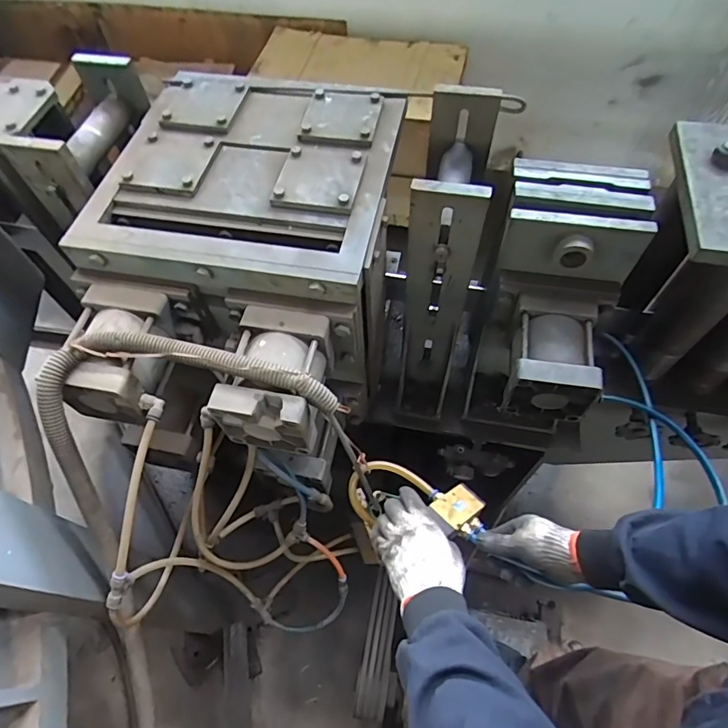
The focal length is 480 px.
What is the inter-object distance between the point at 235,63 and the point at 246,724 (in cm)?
205.8

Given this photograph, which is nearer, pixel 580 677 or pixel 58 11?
pixel 580 677

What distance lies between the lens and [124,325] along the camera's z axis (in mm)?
724

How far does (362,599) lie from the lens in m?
1.436

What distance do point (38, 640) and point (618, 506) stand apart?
4.901 feet

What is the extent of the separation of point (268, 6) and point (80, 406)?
132.3 cm

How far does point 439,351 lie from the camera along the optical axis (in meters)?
1.021

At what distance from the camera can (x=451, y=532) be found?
2.081 ft

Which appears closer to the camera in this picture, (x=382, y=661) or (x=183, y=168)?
(x=183, y=168)

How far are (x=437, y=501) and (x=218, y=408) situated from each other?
0.332 meters

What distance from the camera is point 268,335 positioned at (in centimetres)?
71.3

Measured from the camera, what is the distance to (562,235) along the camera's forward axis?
2.469 feet

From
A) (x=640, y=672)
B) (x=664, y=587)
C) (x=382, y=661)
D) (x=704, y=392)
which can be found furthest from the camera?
(x=382, y=661)

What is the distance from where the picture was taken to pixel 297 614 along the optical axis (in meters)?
1.405

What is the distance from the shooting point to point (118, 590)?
2.286 ft

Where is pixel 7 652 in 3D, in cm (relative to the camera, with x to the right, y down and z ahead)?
(-51.9, 42.1, 69.5)

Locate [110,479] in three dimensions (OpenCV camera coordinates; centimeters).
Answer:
(-84.0, 38.2, 157.9)

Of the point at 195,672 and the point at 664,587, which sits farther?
the point at 195,672

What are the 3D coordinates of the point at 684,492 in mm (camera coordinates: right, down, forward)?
(1007, 406, 1500)

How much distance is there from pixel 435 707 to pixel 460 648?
0.054 metres

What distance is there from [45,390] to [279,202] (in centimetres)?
43.0

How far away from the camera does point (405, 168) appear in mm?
1537

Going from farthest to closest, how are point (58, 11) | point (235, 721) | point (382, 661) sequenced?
point (58, 11) > point (235, 721) > point (382, 661)
